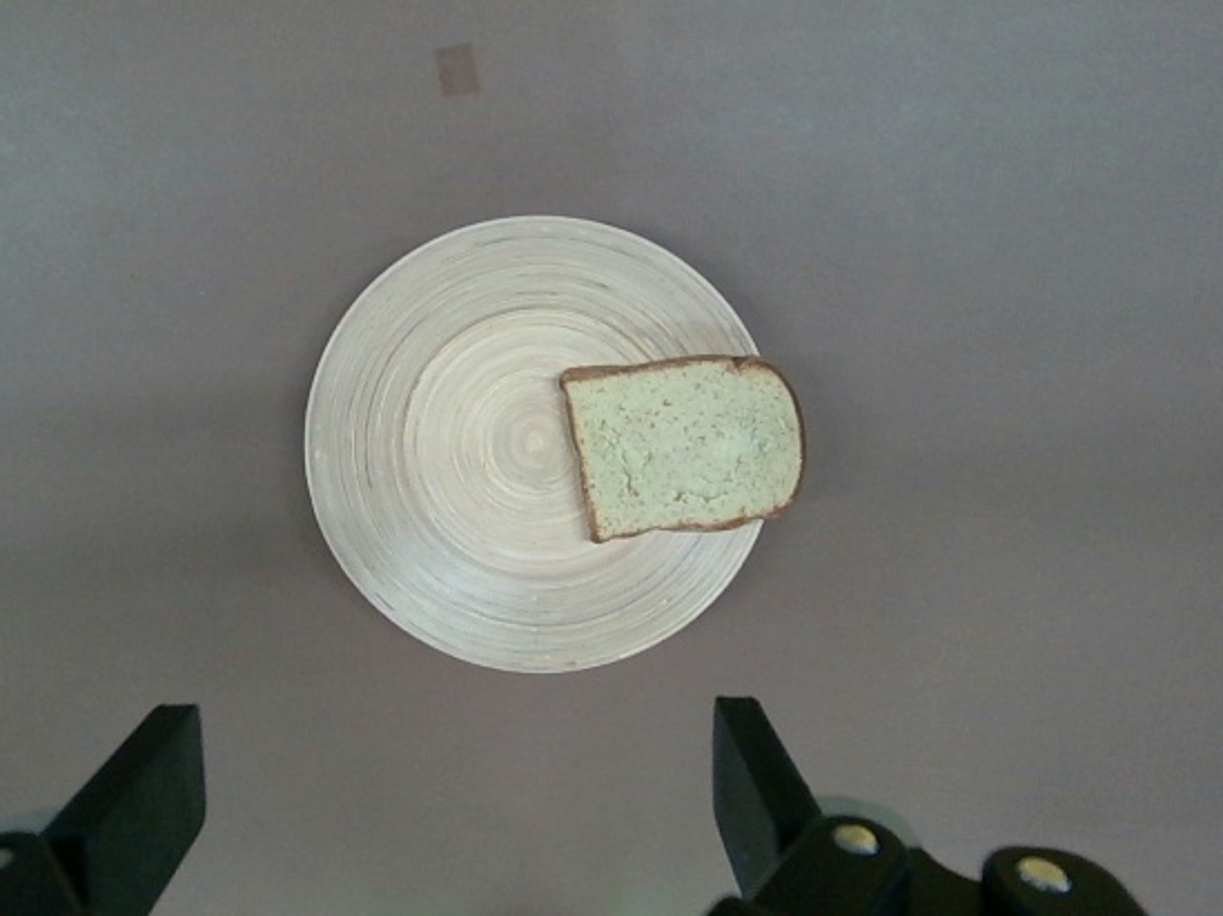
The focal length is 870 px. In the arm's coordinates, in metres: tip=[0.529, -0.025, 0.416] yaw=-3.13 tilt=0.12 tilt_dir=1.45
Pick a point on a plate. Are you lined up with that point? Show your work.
Plate: pixel (444, 475)
Spot straight below the gripper: (511, 357)
Error right in the picture ≈ -0.047 m
Error up in the picture ≈ -0.079 m
Picture right, in the arm's axes = (cos(yaw), sin(yaw)) = (cos(-3.13), sin(-3.13)) = (-1.000, -0.012)
Picture up, in the arm's axes = (-sin(yaw), cos(yaw)) = (0.012, -1.000)
Move = error right * picture right + error up * picture up = -0.047 * (-1.000, -0.012) + (-0.079) * (0.012, -1.000) = (0.046, 0.080) m
Goal = tip + move = (0.529, -0.025) + (0.046, 0.080) = (0.575, 0.055) m
Distance to move = sqrt(0.046^2 + 0.080^2) = 0.092 m
Lined up (within 0.02 m)? 0.092 >= 0.02, so no
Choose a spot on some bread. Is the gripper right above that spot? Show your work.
Bread: pixel (685, 442)
Spot straight below the gripper: (511, 357)
Error right in the picture ≈ 0.108 m
Error up in the picture ≈ -0.049 m
Picture right, in the arm's axes = (cos(yaw), sin(yaw)) = (cos(-3.13), sin(-3.13)) = (-1.000, -0.012)
Picture up, in the arm's axes = (-sin(yaw), cos(yaw)) = (0.012, -1.000)
Move = error right * picture right + error up * picture up = 0.108 * (-1.000, -0.012) + (-0.049) * (0.012, -1.000) = (-0.109, 0.048) m
Goal = tip + move = (0.529, -0.025) + (-0.109, 0.048) = (0.420, 0.023) m
Distance to move = sqrt((-0.109)^2 + 0.048^2) = 0.119 m
Lined up (within 0.02 m)? 0.119 >= 0.02, so no
